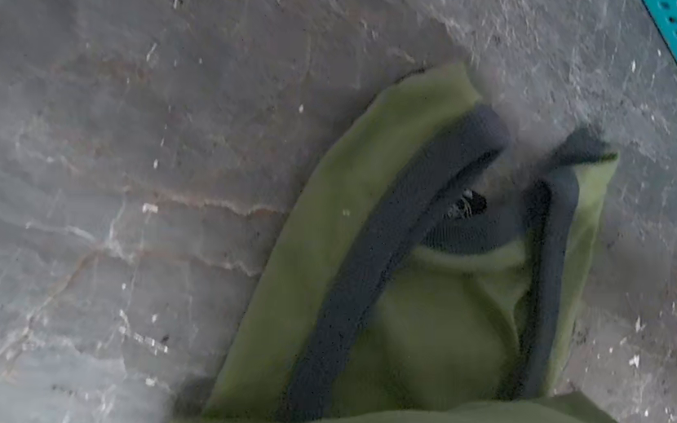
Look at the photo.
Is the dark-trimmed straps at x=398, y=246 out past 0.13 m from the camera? Yep
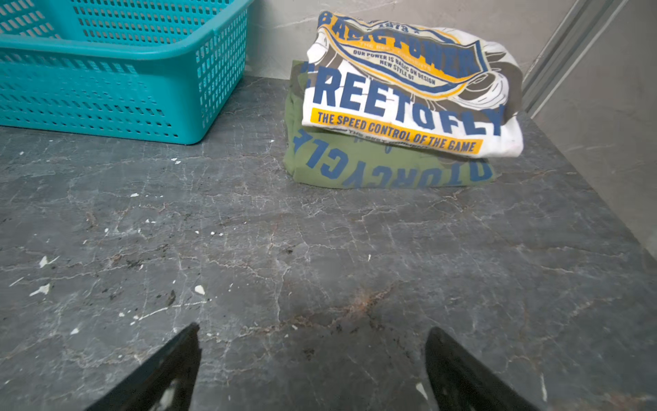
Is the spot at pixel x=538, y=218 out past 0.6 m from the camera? Nope
